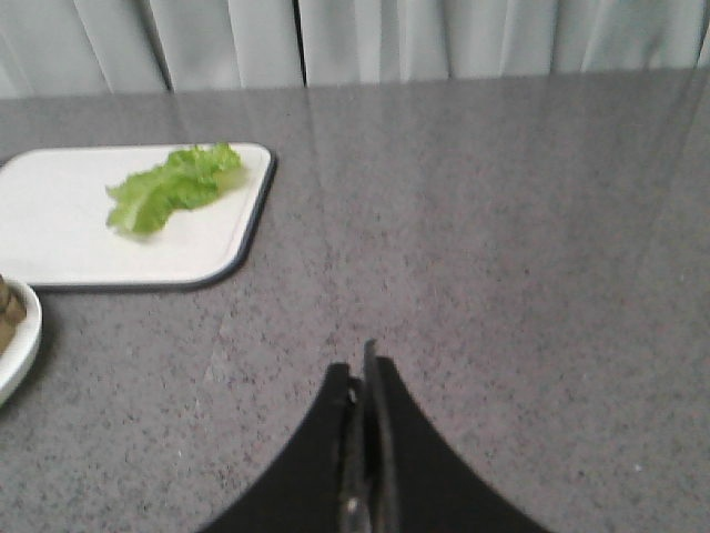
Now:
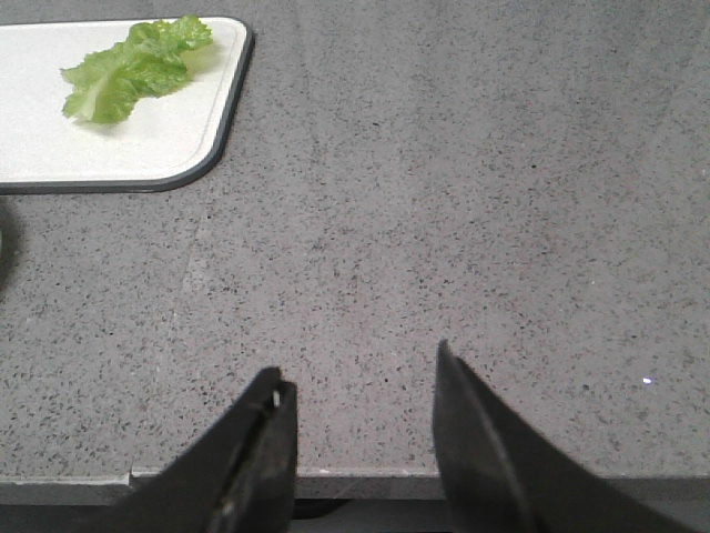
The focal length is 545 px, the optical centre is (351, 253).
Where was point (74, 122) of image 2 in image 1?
[115, 232]
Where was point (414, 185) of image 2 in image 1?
[418, 287]
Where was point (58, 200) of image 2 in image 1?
[96, 299]
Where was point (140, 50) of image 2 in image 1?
[177, 172]
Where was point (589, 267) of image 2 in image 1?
[581, 362]
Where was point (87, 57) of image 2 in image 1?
[129, 176]
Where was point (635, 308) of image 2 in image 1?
[625, 400]
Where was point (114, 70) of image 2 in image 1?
[153, 188]
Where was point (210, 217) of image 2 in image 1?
[232, 314]
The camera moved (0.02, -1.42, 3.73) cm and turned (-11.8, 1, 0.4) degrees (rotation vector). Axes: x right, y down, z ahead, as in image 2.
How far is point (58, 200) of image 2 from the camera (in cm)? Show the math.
Match in image 1: (96, 299)
Lens distortion: small
Without the rotation = (96, 299) rotated by (11.8, -1, -0.4) degrees = (83, 188)
Shift in x = 83 - 58 = 25 px
Pixels from centre = 83 - 351 = -268 px
Depth = (focal length × move right - pixels from centre × move ahead) / shift = (545 × 0.02 - (-268) × 3.73) / 25 = (10.9 - (-999.64)) / 25 = 1010.54 / 25 = 40.4 cm
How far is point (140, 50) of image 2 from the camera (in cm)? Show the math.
Match in image 1: (177, 172)
Lens distortion: small
Without the rotation = (177, 172) rotated by (11.8, -1, -0.4) degrees = (156, 52)
Shift in x = 156 - 140 = 16 px
Pixels from centre = 156 - 351 = -195 px
Depth = (focal length × move right - pixels from centre × move ahead) / shift = (545 × 0.02 - (-195) × 3.73) / 16 = (10.9 - (-727.35)) / 16 = 738.25 / 16 = 46.1 cm
